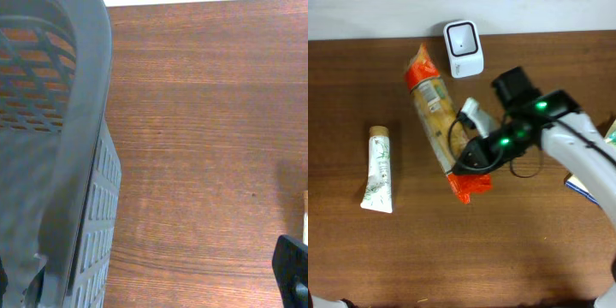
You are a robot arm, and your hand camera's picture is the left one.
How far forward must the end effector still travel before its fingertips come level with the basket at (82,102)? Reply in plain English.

Around 5.0 cm forward.

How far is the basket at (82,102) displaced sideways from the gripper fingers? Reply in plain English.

Close to 2.4 cm left.

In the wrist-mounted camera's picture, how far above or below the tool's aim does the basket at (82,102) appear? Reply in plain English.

Estimate: 3.8 cm up.

